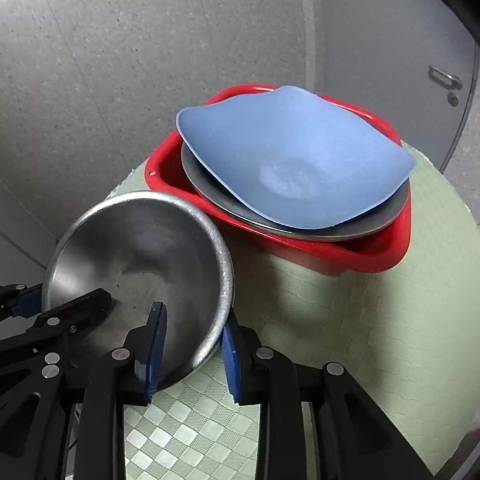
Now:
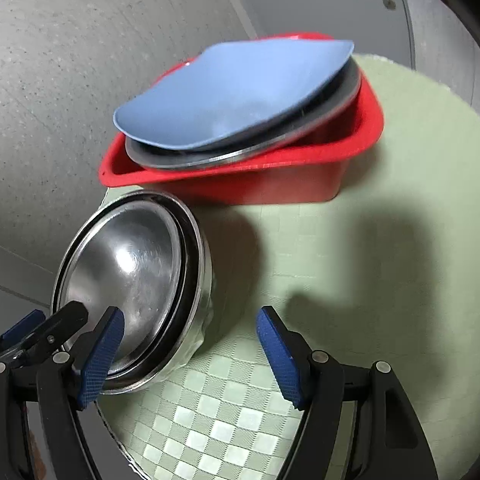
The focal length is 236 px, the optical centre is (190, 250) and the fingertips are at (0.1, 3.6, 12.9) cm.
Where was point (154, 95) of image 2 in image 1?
[221, 112]
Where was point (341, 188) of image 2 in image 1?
[346, 270]
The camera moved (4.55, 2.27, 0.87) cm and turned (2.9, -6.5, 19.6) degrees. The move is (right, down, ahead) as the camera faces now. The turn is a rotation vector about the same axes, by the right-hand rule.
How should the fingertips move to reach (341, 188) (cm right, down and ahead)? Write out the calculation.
Match in image 1: (346, 270)
Lens distortion: too large to triangulate
Depth by eye ~ 17.2 cm
Right of the camera ~ 13.4 cm
Down from the camera ~ -5.4 cm
Offset = (right, down, depth) - fingertips = (13.4, -5.4, 17.2) - (0.1, 3.6, 12.9) = (13.3, -9.0, 4.3) cm
Would the fingertips close on that exact spot? no
